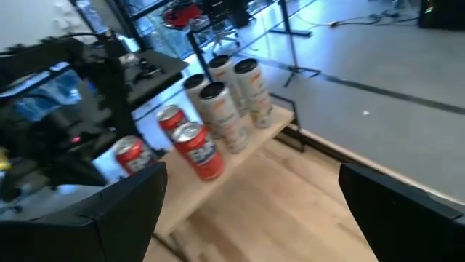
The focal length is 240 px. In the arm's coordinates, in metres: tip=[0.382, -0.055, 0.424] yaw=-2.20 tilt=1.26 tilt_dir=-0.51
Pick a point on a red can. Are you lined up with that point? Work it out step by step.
Red can: at (134, 155)
Where the gripper would land if lowered vertically: below the image
Gap right in the image: about -0.291 m
Gap up in the image: about 0.261 m
Image right, in the arm's axes = (cos(yaw), sin(yaw)) = (cos(-2.20), sin(-2.20)) = (-0.589, -0.808)
Image up, in the arm's axes = (-sin(yaw), cos(yaw)) = (0.808, -0.589)
Move = gap right * image right + gap up * image up = -0.291 * (-0.589, -0.808) + 0.261 * (0.808, -0.589) = (0.382, 0.081) m
Goal = tip + move = (0.382, -0.055) + (0.382, 0.081) = (0.764, 0.026) m
Length of the move = sqrt(0.382^2 + 0.081^2) = 0.390 m
Lined up (within 0.02 m)? 0.390 >= 0.02, so no
